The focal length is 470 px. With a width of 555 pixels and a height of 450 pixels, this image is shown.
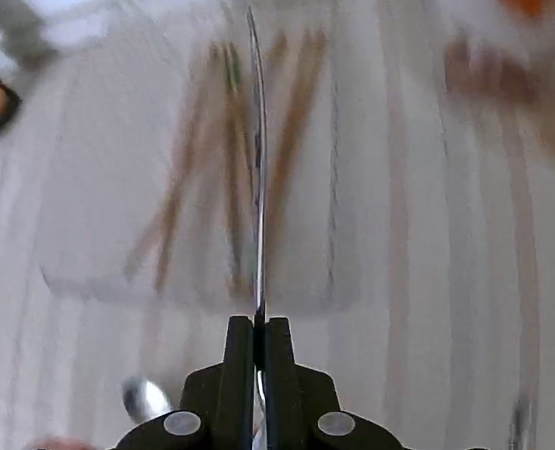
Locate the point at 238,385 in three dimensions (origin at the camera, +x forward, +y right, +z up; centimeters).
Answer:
(9.1, -0.8, -3.3)

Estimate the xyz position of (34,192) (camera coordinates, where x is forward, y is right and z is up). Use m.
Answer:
(0.421, -0.242, 0.031)

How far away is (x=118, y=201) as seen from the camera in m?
0.39

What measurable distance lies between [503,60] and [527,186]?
3.51 inches

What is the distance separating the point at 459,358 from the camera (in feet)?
0.88

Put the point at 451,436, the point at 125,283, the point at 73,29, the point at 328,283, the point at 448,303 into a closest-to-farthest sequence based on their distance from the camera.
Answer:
the point at 451,436
the point at 448,303
the point at 328,283
the point at 125,283
the point at 73,29

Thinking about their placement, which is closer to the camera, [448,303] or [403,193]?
[448,303]

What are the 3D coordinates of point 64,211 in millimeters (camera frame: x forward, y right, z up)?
(400, -196, 12)

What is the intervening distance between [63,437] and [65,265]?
5.90 inches

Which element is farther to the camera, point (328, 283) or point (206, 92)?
point (206, 92)

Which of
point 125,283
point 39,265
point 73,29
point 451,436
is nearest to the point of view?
point 451,436

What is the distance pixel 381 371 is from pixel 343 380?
2.5 centimetres

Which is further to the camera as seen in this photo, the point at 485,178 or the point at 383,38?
the point at 383,38

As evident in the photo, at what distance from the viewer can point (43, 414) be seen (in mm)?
338

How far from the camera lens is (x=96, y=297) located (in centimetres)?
35.9

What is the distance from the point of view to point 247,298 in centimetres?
32.3

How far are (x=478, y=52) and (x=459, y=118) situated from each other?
0.167 ft

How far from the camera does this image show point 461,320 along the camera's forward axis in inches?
10.82

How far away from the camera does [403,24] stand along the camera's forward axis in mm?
355

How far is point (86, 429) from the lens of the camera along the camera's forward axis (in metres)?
0.32

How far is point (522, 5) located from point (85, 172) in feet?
1.29

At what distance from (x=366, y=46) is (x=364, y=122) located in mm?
73

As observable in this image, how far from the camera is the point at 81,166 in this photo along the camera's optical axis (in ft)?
1.35
